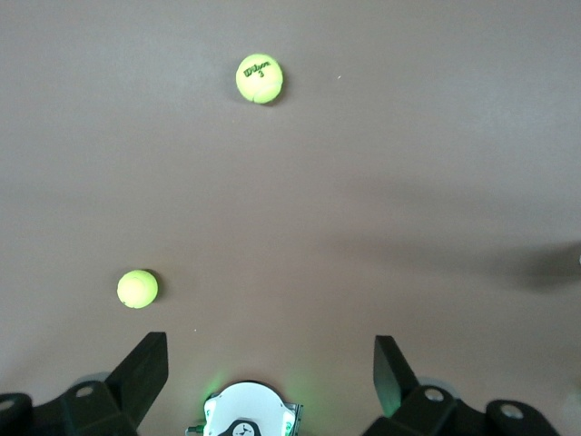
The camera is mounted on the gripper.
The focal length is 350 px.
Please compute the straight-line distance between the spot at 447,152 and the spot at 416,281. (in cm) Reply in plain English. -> Measured point to point, the spot at 447,152 and the spot at 416,281 are 23.4 cm apart.
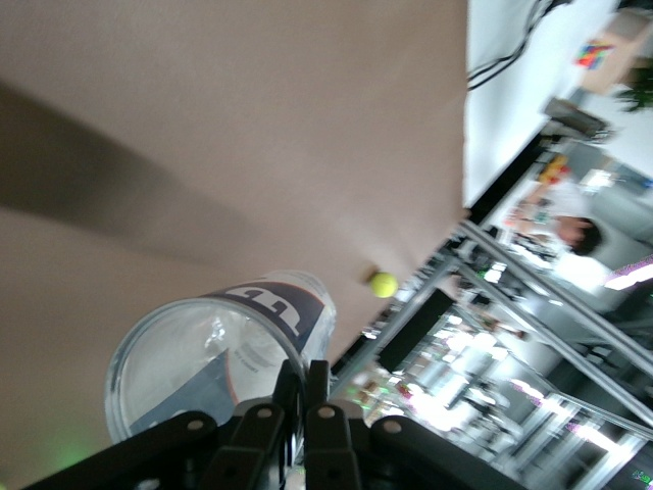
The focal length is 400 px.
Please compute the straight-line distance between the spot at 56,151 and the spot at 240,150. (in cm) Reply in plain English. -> Measured point to point, the spot at 56,151 and the spot at 240,150 are 16.5 cm apart.
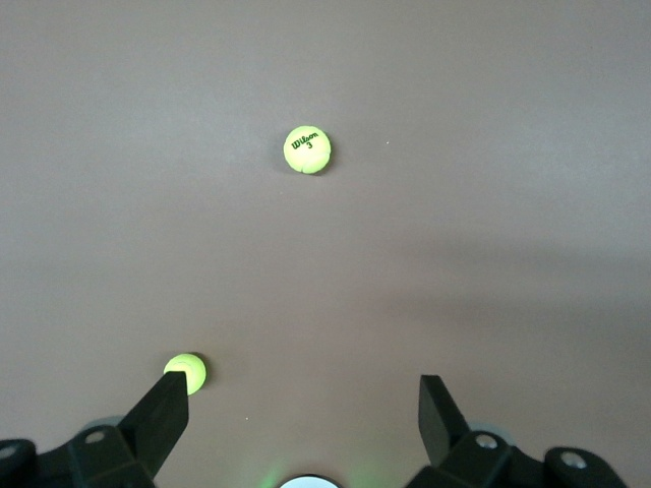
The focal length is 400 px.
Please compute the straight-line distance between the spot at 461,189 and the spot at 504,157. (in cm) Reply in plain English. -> Measured point to point, the spot at 461,189 and the spot at 504,157 are 8.1 cm apart.
